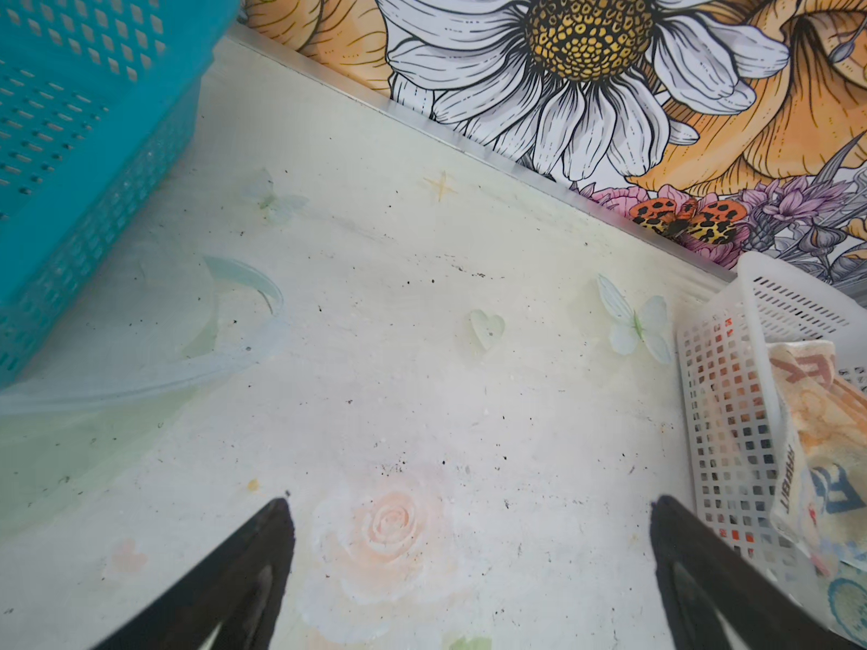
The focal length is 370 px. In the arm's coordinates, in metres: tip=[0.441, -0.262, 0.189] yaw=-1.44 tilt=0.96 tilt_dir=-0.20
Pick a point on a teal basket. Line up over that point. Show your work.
Teal basket: pixel (84, 73)
Going straight down, the gripper lands at: (358, 504)
Offset right in the image ≈ -0.211 m
Offset up in the image ≈ 0.246 m
Image right, in the arm's axes = (cos(yaw), sin(yaw)) = (cos(-1.44), sin(-1.44)) = (0.130, -0.991)
Image up, in the arm's axes = (-sin(yaw), cos(yaw)) = (0.991, 0.130)
Move = offset right * image right + offset up * image up = -0.211 * (0.130, -0.991) + 0.246 * (0.991, 0.130) = (0.216, 0.241) m
New position = tip + move = (0.441, -0.262) + (0.216, 0.241) = (0.657, -0.021) m
Distance to move = sqrt(0.216^2 + 0.241^2) = 0.324 m
Lined up already (within 0.02 m)? 0.324 >= 0.02, so no
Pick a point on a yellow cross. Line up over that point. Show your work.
Yellow cross: pixel (438, 183)
Going straight down, the gripper lands at: (358, 504)
Offset right in the image ≈ 0.042 m
Offset up in the image ≈ 0.257 m
Image right, in the arm's axes = (cos(yaw), sin(yaw)) = (cos(-1.44), sin(-1.44)) = (0.130, -0.991)
Image up, in the arm's axes = (-sin(yaw), cos(yaw)) = (0.991, 0.130)
Move = offset right * image right + offset up * image up = 0.042 * (0.130, -0.991) + 0.257 * (0.991, 0.130) = (0.260, -0.008) m
New position = tip + move = (0.441, -0.262) + (0.260, -0.008) = (0.701, -0.270) m
Distance to move = sqrt(0.260^2 + (-0.008)^2) = 0.260 m
Lined up already (within 0.02 m)? 0.260 >= 0.02, so no
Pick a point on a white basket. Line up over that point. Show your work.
White basket: pixel (777, 305)
Going straight down, the gripper lands at: (358, 504)
Offset right in the image ≈ 0.402 m
Offset up in the image ≈ 0.173 m
Image right, in the arm's axes = (cos(yaw), sin(yaw)) = (cos(-1.44), sin(-1.44)) = (0.130, -0.991)
Image up, in the arm's axes = (-sin(yaw), cos(yaw)) = (0.991, 0.130)
Move = offset right * image right + offset up * image up = 0.402 * (0.130, -0.991) + 0.173 * (0.991, 0.130) = (0.224, -0.376) m
New position = tip + move = (0.441, -0.262) + (0.224, -0.376) = (0.665, -0.638) m
Distance to move = sqrt(0.224^2 + (-0.376)^2) = 0.438 m
Lined up already (within 0.02 m)? 0.438 >= 0.02, so no
